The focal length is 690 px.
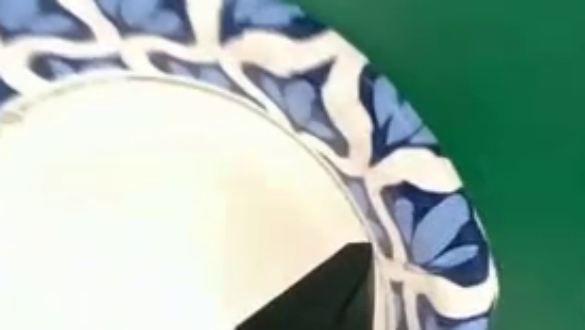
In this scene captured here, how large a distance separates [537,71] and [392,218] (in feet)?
0.21

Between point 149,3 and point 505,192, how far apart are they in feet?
0.34

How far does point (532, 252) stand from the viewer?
0.610 feet

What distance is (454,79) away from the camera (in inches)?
7.35

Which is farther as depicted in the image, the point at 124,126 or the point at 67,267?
the point at 67,267

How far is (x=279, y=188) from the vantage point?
194 millimetres

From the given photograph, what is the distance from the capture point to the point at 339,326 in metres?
0.08

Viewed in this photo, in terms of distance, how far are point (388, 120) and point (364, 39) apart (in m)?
0.05

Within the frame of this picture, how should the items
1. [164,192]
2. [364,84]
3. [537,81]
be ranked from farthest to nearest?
[164,192], [537,81], [364,84]

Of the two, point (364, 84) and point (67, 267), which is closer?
point (364, 84)

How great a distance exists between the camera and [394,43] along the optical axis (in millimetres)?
189

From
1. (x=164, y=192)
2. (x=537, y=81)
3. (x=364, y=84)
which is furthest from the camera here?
(x=164, y=192)

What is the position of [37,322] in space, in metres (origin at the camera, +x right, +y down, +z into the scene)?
(-0.072, 0.046, 0.220)

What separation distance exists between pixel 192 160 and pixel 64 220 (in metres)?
0.04

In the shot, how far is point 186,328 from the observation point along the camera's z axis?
20.9cm

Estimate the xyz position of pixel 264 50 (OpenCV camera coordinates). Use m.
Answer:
(-0.005, -0.024, 0.148)

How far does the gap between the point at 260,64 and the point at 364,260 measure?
0.07m

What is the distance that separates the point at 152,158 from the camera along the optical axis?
0.20 meters

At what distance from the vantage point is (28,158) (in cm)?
20.4

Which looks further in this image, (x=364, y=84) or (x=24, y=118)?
(x=24, y=118)

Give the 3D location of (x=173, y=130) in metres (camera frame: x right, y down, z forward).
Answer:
(-0.030, -0.009, 0.194)

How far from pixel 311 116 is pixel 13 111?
83 mm

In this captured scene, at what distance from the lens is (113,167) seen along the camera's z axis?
0.673 feet
